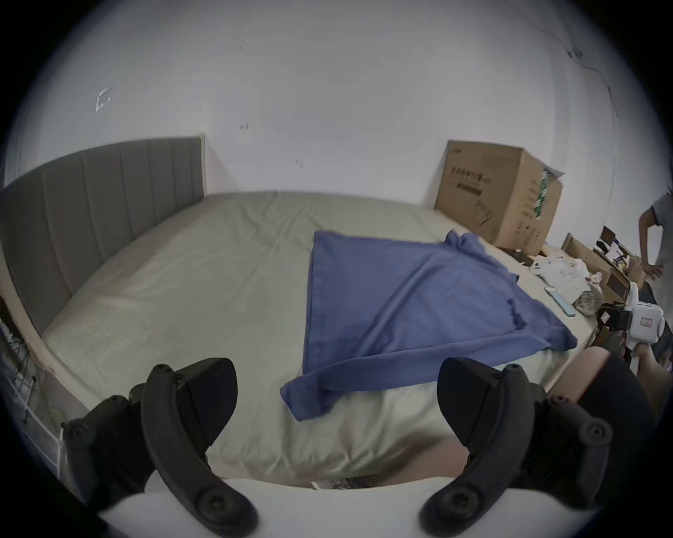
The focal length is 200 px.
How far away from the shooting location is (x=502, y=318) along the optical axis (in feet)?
1.09

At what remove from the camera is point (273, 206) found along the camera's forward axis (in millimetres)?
796

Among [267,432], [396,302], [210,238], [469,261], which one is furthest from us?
[469,261]

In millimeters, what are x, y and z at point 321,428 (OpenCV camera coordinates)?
(-16, 162, 161)

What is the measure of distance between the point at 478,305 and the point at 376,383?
31.0cm

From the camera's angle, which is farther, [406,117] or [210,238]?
[406,117]

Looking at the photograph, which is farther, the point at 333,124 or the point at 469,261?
the point at 333,124

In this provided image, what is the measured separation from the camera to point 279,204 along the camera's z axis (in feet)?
2.72

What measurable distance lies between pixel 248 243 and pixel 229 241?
0.06 meters

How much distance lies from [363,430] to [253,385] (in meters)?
0.13

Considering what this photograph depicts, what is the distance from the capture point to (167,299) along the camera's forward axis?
275 mm

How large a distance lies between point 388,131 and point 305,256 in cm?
102.7

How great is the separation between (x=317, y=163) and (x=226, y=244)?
2.701 feet

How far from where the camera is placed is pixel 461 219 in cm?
99.4

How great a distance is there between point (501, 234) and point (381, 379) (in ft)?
3.14

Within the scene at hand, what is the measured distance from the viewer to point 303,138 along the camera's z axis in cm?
95.9

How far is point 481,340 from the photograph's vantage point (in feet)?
0.81

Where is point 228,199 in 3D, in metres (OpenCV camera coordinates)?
(-0.564, -0.367, 0.896)

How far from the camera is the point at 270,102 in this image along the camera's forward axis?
31.99 inches

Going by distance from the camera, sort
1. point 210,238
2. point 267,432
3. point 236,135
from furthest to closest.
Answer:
1. point 236,135
2. point 210,238
3. point 267,432

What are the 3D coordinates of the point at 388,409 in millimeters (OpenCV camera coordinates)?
(58, 158, 183)

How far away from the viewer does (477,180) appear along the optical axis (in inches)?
33.09

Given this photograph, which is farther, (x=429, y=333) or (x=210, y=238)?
(x=210, y=238)
